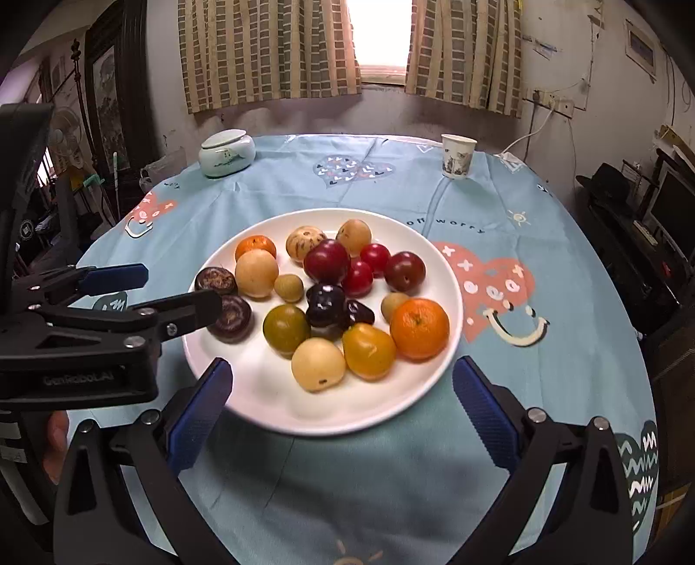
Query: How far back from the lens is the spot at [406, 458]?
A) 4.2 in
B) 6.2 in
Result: B
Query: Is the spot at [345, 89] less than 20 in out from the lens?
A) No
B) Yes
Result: A
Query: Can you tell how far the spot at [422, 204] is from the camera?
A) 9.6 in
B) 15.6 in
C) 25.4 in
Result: B
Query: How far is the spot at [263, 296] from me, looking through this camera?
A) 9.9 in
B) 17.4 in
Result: A
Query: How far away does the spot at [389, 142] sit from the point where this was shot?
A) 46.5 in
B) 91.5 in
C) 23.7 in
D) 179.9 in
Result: C
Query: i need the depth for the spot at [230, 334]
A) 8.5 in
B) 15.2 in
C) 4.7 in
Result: A
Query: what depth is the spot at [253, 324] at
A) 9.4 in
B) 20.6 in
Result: A
